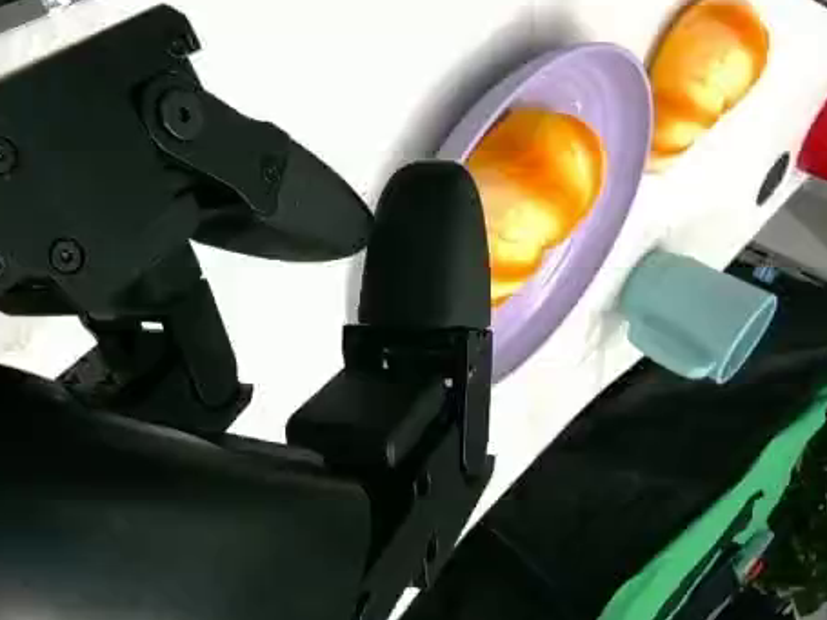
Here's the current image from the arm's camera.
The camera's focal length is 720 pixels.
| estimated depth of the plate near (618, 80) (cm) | 35.5 |
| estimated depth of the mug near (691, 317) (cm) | 52.7 |
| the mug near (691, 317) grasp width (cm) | 11.1 |
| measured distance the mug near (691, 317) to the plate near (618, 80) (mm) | 234 |
